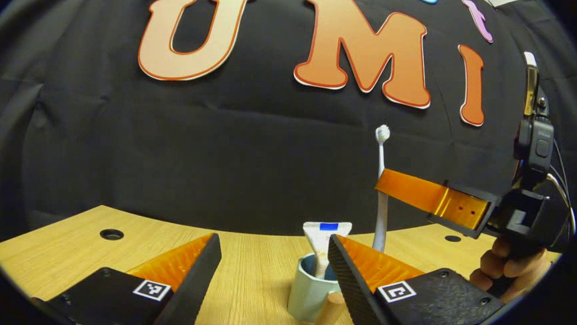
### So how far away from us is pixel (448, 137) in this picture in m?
0.504m.

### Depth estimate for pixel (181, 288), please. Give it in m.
0.074m.

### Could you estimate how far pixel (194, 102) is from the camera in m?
0.435m.

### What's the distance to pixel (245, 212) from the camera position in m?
0.496m.

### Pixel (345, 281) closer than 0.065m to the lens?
No.

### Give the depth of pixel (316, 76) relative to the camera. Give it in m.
0.443m.

